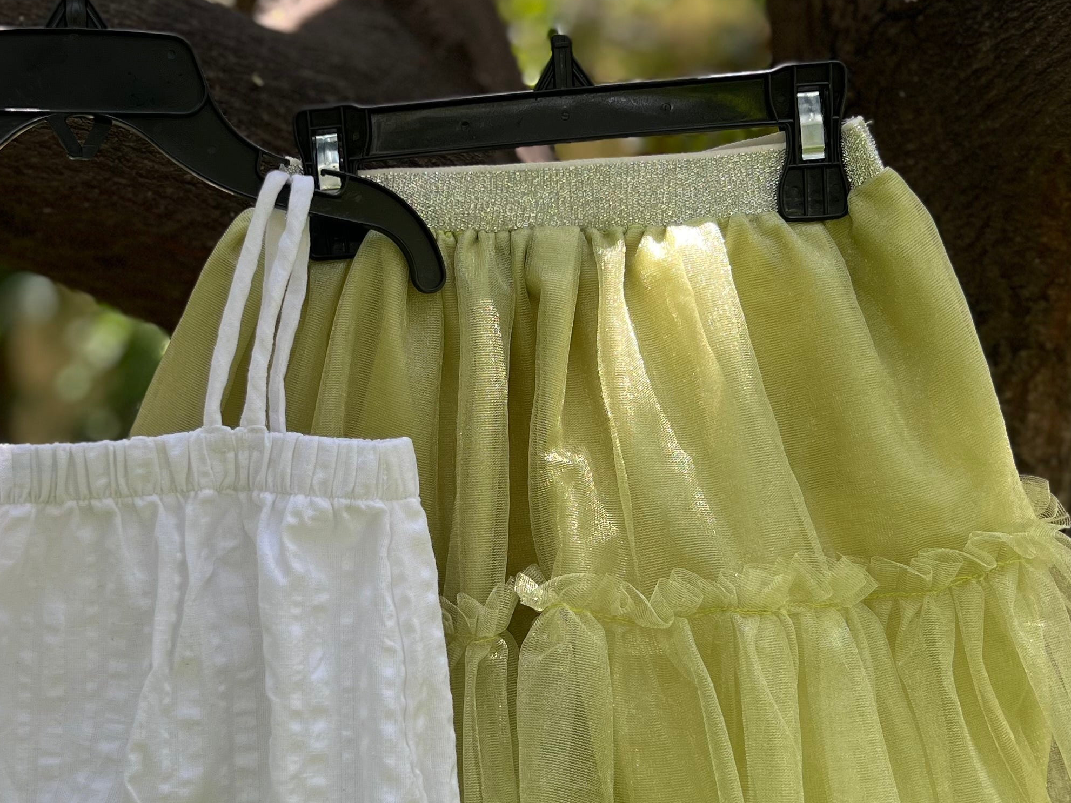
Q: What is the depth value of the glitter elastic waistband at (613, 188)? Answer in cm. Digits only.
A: 102.6
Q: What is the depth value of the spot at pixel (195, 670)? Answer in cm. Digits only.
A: 98.1
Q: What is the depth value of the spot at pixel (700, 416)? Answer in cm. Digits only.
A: 100.5
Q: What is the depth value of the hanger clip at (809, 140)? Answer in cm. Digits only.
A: 101.1
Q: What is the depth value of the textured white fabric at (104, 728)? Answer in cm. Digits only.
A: 100.4
